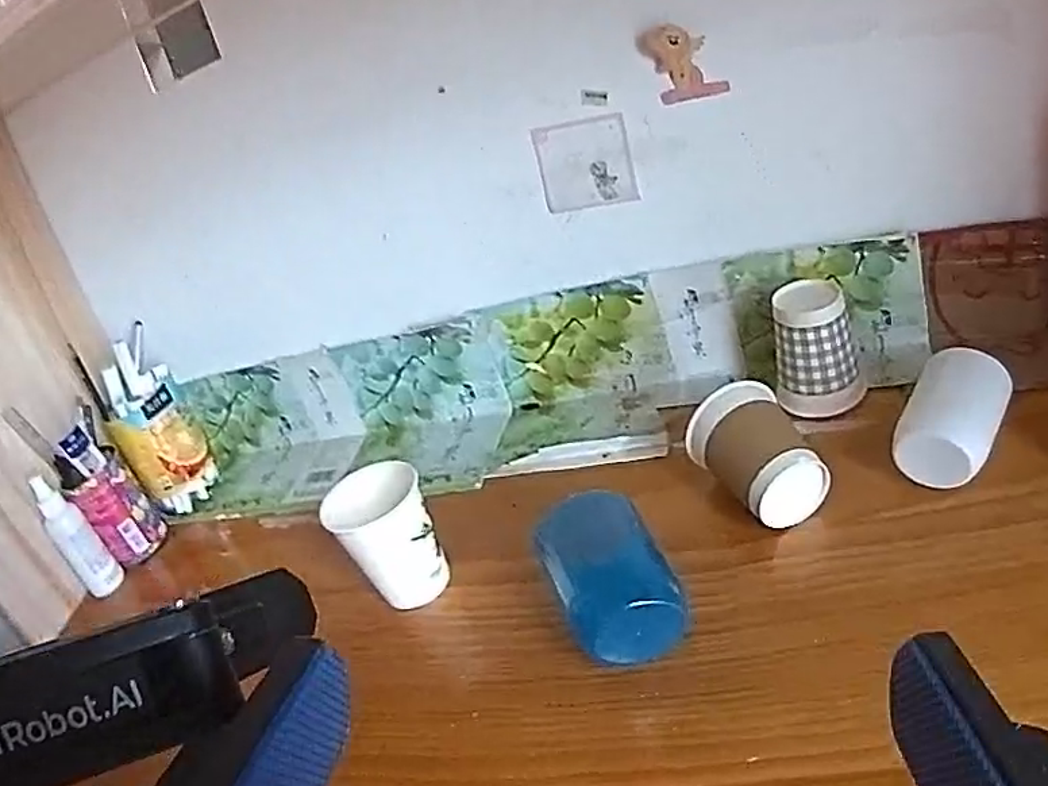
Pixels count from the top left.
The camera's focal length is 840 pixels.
The span of the blue plastic cup seen at x=621, y=598 from edge to edge is 6cm.
The span of the brown-sleeved cup seen at x=742, y=434 from edge to edge is 6cm.
Of the two, the brown-sleeved cup seen at x=742, y=434 and the blue plastic cup seen at x=621, y=598, the one nearest the camera is the blue plastic cup.
Measured point to point, the blue plastic cup seen at x=621, y=598 and the brown-sleeved cup seen at x=742, y=434 are 14cm apart.
In the real world, the longest dimension of the brown-sleeved cup seen at x=742, y=434 is about 10cm.
